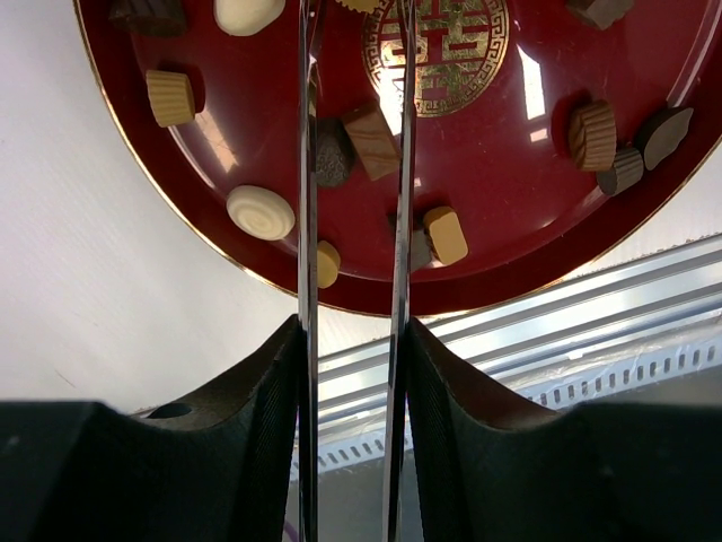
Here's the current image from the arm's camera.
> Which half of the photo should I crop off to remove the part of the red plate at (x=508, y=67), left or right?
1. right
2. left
1
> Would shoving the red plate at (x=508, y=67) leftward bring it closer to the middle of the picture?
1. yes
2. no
1
